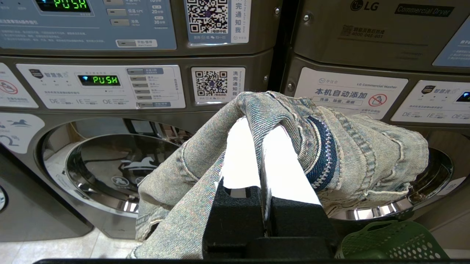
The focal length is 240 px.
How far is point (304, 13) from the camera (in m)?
0.373
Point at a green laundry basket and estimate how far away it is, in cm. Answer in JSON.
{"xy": [393, 245], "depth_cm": 108.1}
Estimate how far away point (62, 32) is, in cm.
36.3
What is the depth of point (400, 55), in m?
0.390
